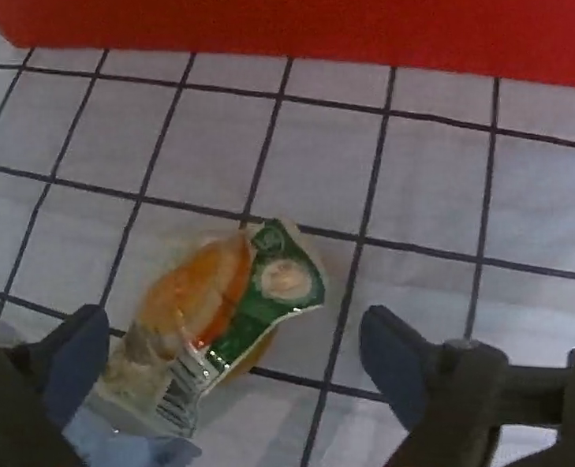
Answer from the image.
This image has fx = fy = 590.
Need depth of the spot at pixel (x=152, y=154) from the camera. (Unit: millimeters)
Answer: 207 mm
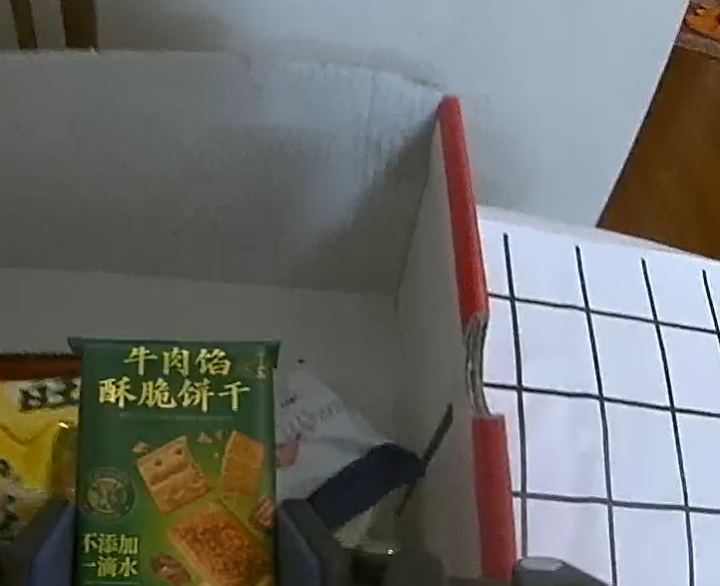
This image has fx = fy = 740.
Need depth of the spot at pixel (x=496, y=363) from the camera. (Unit: millimeters)
Answer: 313 mm
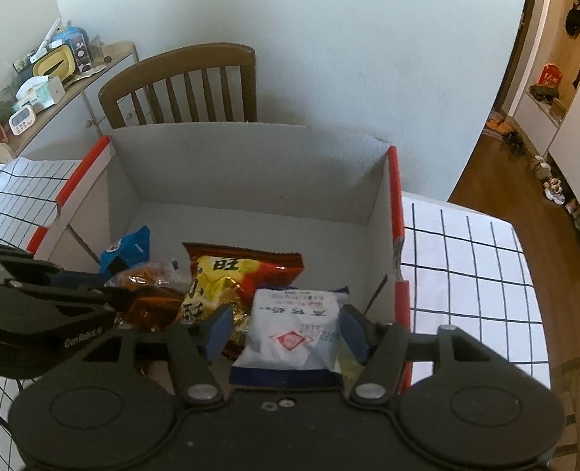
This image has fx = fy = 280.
Need depth of the spot at pixel (x=299, y=68) from the camera. (Unit: millimeters)
Answer: 820 mm
